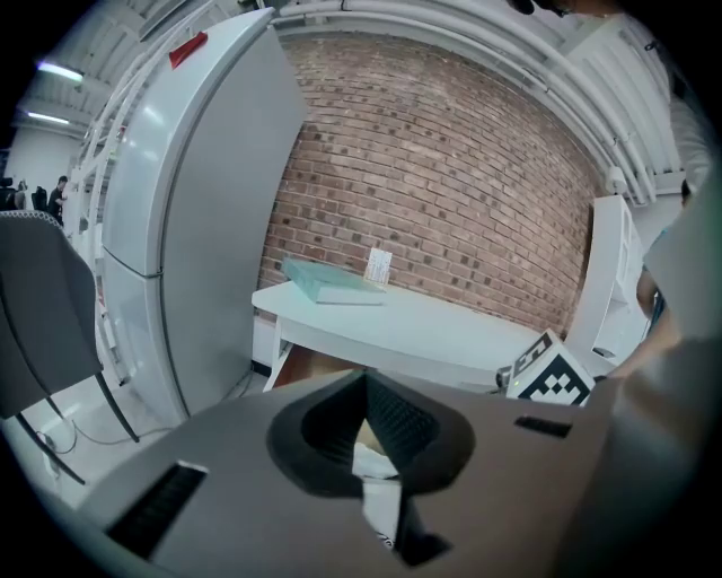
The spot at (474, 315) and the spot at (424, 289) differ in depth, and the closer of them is the spot at (474, 315).
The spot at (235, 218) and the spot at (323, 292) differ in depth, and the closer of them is the spot at (323, 292).
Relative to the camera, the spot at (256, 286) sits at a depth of 75 cm.
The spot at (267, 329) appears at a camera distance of 82 cm.
